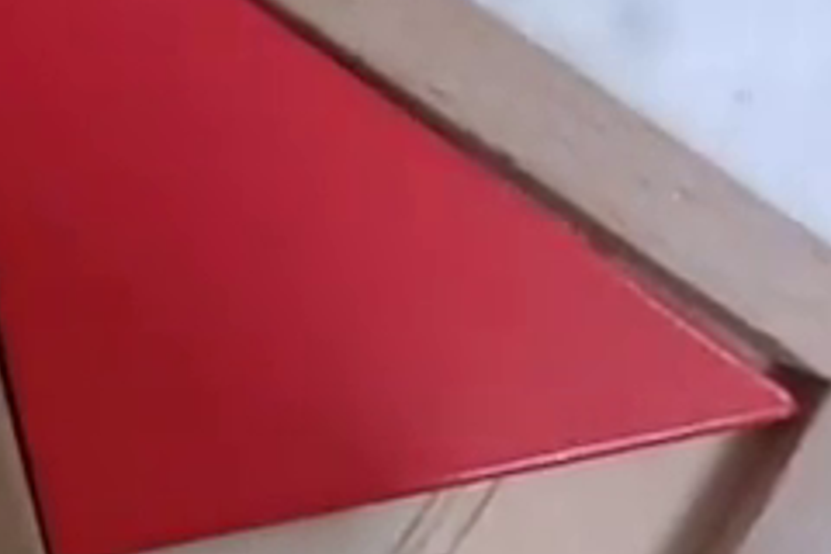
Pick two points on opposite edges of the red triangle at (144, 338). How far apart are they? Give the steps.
Real span ≈ 4.5 cm
Edges: (35, 489), (342, 65)
Apparent span = √((342 - 35)² + (489 - 65)²) = 523 px
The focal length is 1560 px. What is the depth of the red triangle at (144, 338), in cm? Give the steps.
Depth = focal length · real span / apparent span = 1560 · 4.5 / 523 = 13.4 cm
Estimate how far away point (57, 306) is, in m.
0.132
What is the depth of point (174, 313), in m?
0.134
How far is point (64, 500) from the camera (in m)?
0.133
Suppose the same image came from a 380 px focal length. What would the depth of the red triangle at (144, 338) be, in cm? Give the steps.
Depth = focal length · real span / apparent span = 380 · 4.5 / 523 = 3.3 cm
